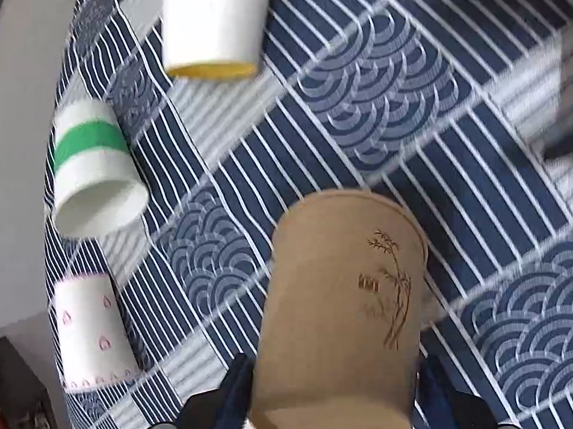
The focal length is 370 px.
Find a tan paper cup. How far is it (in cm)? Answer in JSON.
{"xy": [333, 387], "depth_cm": 9.8}
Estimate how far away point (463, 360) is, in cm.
17.7
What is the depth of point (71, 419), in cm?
40.2
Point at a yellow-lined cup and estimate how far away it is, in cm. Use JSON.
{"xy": [200, 26], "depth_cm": 14.4}
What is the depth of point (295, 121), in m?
0.190
